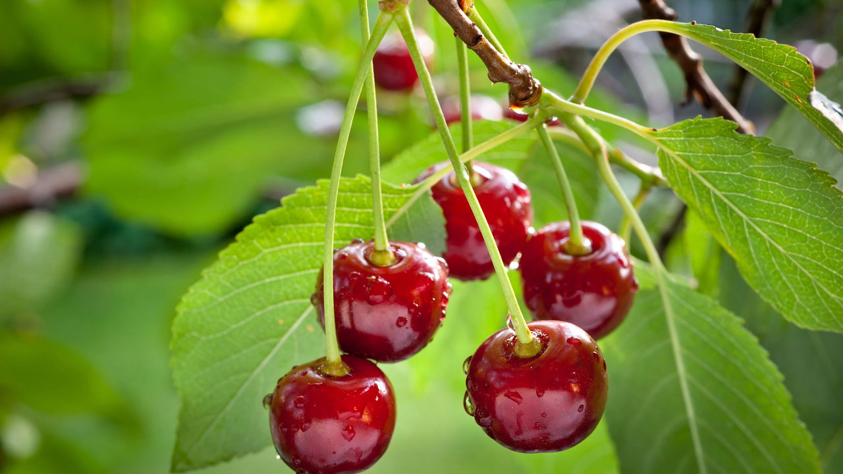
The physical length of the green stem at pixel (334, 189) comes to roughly 55 mm.
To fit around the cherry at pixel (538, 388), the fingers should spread 21 mm.
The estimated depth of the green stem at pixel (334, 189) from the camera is 178 mm.
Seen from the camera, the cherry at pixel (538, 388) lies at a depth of 169 mm.
